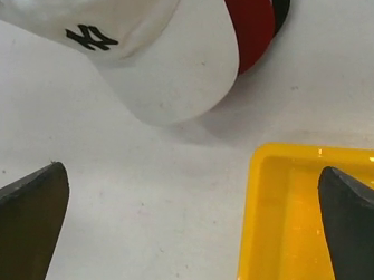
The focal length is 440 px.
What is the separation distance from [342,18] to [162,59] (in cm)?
18.4

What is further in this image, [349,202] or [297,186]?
[297,186]

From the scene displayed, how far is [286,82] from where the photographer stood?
1.420 feet

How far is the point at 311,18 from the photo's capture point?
0.426m

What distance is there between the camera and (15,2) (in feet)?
0.968

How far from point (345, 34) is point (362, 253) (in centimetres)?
34.1

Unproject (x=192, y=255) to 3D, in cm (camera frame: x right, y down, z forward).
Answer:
(0.6, 12.1, 46.6)

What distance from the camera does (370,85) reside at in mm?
387

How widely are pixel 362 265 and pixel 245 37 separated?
12.32 inches

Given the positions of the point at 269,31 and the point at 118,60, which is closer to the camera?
the point at 118,60

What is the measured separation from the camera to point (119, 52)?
350 mm

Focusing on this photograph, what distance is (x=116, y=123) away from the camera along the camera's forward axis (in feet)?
1.812

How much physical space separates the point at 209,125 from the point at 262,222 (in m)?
0.138

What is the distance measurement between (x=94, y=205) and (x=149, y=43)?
0.901 ft

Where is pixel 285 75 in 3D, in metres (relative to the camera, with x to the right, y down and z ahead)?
(0.099, -0.065, 0.434)

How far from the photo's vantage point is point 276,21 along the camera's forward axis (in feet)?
1.367

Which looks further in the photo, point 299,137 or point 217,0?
point 299,137

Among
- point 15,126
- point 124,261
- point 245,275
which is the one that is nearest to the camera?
point 245,275

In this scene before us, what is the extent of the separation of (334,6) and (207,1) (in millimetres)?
153

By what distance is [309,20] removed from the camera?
1.400ft

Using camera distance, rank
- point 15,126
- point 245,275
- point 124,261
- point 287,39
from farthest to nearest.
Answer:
point 15,126, point 124,261, point 287,39, point 245,275

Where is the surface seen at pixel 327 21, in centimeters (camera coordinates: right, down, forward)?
(13.7, -11.6, 41.6)

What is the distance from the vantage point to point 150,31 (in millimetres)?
336
